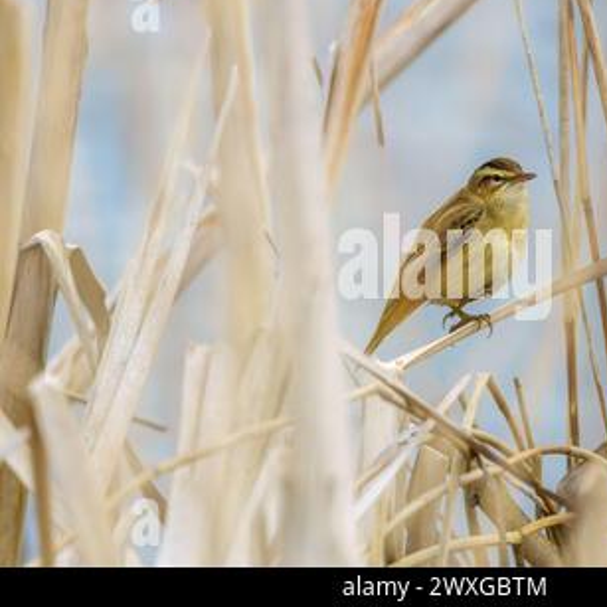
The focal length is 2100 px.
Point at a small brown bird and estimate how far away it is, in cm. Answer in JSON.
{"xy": [459, 246], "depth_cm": 110.9}
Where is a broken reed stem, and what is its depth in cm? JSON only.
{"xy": [548, 295], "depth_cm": 89.9}
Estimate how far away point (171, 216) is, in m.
0.828
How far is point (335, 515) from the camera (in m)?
0.704
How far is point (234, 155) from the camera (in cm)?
74.4
